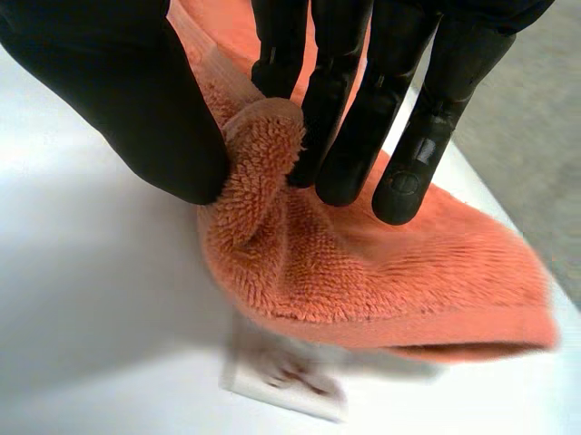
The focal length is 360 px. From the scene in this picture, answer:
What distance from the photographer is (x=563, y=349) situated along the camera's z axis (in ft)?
1.252

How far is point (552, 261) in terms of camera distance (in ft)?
1.937

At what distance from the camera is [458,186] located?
1.643 feet

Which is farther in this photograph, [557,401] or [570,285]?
[570,285]

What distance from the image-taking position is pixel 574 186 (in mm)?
574

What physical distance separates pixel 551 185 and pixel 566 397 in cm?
41.0

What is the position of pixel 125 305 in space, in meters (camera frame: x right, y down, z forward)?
(-0.060, 0.034, 0.133)

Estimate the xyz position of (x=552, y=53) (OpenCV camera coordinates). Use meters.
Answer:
(0.449, -0.274, 0.600)

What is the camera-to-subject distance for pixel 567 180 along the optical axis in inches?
22.86

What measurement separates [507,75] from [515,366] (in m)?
0.572

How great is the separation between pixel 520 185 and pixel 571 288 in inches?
7.33

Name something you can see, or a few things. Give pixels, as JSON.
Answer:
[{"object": "white label", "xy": [282, 375]}]

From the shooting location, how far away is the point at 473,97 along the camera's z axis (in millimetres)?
687

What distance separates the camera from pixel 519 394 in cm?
25.5

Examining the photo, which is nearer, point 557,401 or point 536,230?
point 557,401

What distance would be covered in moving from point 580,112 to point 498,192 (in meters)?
0.170

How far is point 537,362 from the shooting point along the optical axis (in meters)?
0.310
